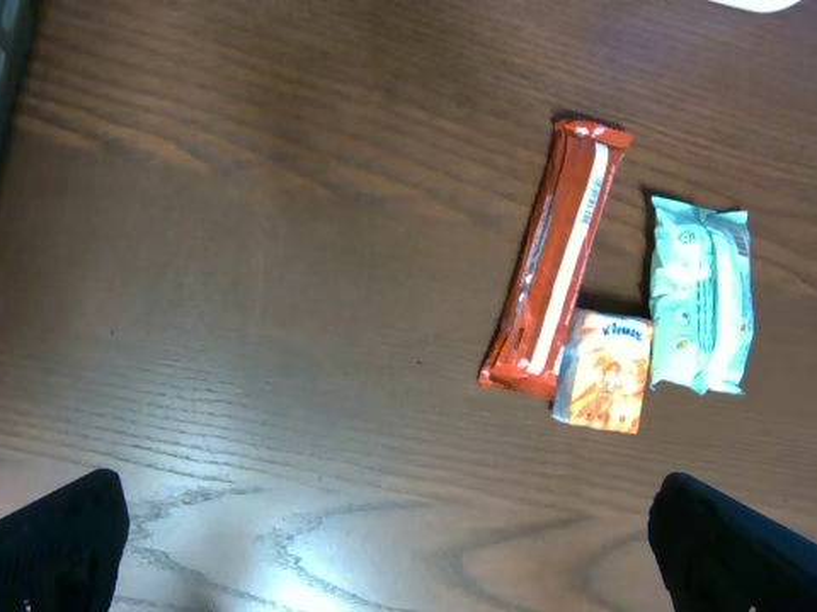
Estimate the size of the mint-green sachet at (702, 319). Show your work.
Physical size ≈ 12.2 cm
Edges: (702, 208), (702, 393)
Apparent size = 393 − 208 = 185 px
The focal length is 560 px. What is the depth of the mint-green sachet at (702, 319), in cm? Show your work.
Depth = focal length × physical size ÷ apparent size = 560 × 12.2 ÷ 185 = 36.9 cm
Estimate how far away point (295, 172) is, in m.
0.331
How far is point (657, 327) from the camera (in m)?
0.357
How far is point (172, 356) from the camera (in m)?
0.323
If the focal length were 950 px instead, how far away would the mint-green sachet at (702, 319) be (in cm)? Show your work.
Depth = focal length × physical size ÷ apparent size = 950 × 12.2 ÷ 185 = 62.6 cm
